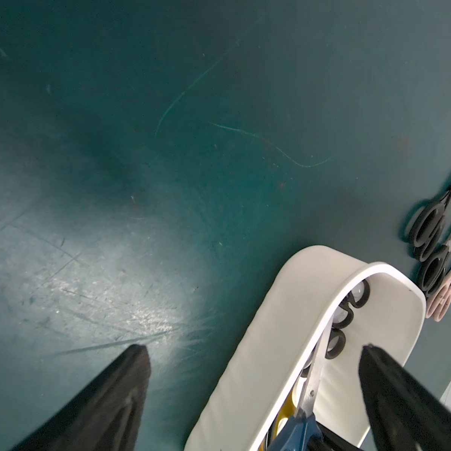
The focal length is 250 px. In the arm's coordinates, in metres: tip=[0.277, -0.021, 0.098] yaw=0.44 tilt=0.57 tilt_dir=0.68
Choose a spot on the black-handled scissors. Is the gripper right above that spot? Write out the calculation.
Black-handled scissors: pixel (428, 227)
Going straight down, the gripper lands at: (185, 260)
Offset right in the picture ≈ 0.303 m
Offset up in the picture ≈ -0.035 m, ignoring height (the point only appears above the landing spot because of the viewpoint)
Picture right, in the arm's axes = (cos(yaw), sin(yaw)) = (cos(0.44), sin(0.44)) = (0.905, 0.426)
Picture up, in the arm's axes = (-sin(yaw), cos(yaw)) = (-0.426, 0.905)
Move = offset right × picture right + offset up × picture up = 0.303 × (0.905, 0.426) + (-0.035) × (-0.426, 0.905) = (0.289, 0.097) m
Target = tip + move = (0.277, -0.021) + (0.289, 0.097) = (0.566, 0.076) m
Length of the move = √(0.289² + 0.097²) = 0.305 m
Lined up (within 0.02 m)? 0.305 ≥ 0.02, so no
